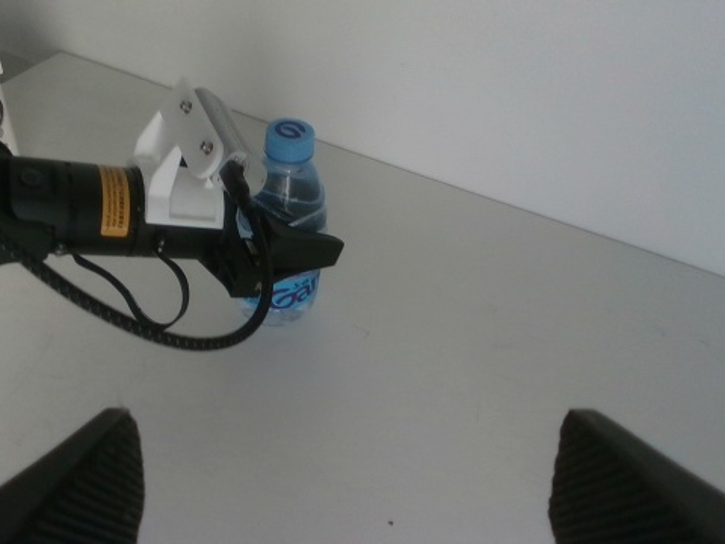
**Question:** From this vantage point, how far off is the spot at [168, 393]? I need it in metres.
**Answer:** 0.493 metres

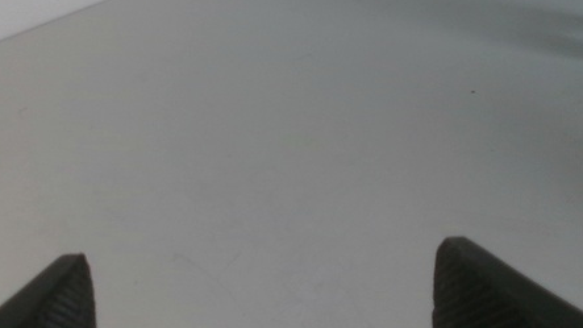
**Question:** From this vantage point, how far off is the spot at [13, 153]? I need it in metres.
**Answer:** 0.515 metres

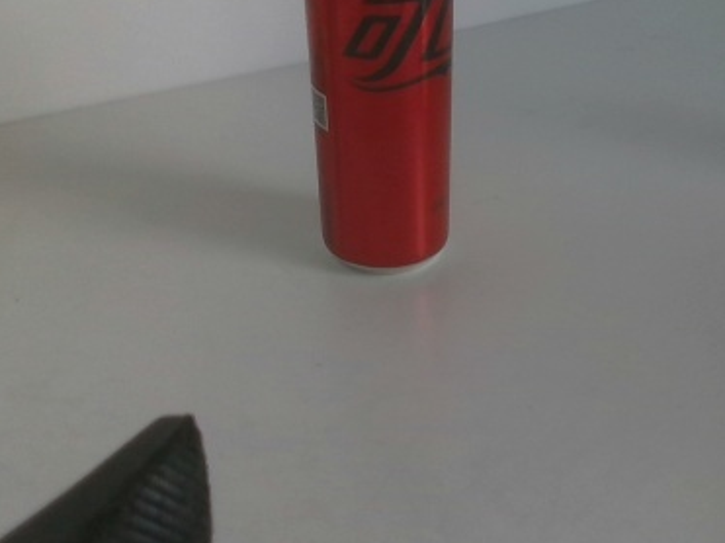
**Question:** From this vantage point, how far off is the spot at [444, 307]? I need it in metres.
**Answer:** 0.372 metres

